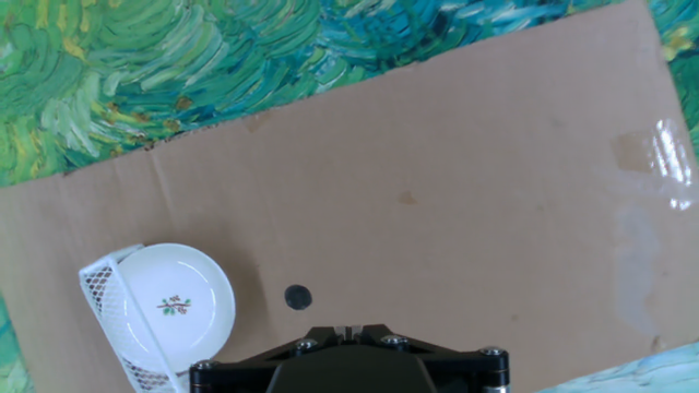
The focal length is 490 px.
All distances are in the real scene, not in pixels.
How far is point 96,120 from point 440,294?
1.067ft

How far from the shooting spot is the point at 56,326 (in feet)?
1.371

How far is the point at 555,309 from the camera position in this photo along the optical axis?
1.374 feet

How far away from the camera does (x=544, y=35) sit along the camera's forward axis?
1.367 ft

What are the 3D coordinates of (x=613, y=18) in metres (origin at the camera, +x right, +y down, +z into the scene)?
(0.218, -0.156, 0.415)

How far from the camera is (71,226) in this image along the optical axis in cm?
41.6

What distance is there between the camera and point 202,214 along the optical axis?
0.417 meters

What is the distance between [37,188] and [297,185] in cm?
21.8

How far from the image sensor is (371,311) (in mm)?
418

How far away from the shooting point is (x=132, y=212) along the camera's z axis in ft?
1.366

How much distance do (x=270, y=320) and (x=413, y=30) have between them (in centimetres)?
27.4

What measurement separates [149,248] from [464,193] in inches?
10.26

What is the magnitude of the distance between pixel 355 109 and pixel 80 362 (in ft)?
1.038

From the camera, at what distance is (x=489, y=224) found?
418 millimetres

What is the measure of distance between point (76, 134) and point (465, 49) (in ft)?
1.100

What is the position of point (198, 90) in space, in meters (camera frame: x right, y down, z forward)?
(-0.131, -0.096, 0.417)

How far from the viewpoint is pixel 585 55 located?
0.416m

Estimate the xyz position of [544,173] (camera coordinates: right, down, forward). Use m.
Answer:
(0.161, -0.026, 0.417)
